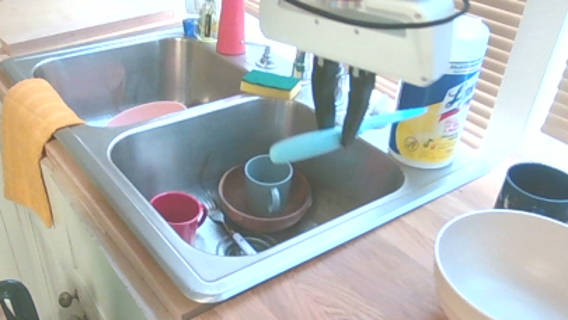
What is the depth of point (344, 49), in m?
0.520
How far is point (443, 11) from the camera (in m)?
0.447
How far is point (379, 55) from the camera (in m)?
0.495
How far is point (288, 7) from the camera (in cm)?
54.5
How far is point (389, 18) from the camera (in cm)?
47.5
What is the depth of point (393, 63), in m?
0.489
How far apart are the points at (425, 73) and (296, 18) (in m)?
0.142
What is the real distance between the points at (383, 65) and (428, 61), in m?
0.045
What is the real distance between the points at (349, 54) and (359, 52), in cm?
1.1
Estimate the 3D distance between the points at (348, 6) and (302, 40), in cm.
6.5
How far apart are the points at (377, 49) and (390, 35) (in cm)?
1.8
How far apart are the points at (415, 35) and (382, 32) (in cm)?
3.2
